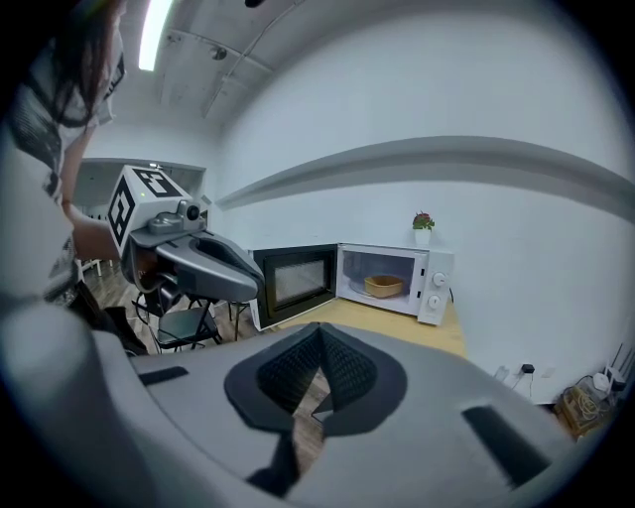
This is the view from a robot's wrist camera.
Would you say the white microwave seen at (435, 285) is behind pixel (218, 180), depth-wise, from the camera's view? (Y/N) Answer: N.
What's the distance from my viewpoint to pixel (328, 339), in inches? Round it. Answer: Roughly 4 inches.
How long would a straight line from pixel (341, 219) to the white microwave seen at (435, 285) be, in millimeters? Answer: Roughly 713 millimeters.
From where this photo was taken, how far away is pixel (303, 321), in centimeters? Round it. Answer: Roughly 48 centimeters.
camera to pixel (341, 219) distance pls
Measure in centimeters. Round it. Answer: Roughly 100 centimeters.
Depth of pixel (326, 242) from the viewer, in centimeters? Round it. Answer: Roughly 109 centimeters.
